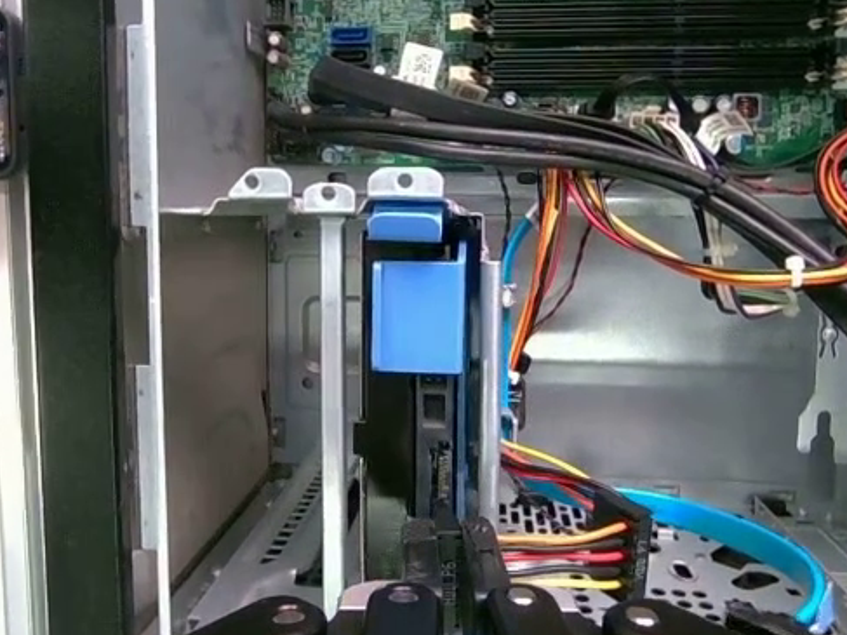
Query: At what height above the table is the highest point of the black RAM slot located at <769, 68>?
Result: 22 mm.
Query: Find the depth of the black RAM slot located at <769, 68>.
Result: 274 mm.
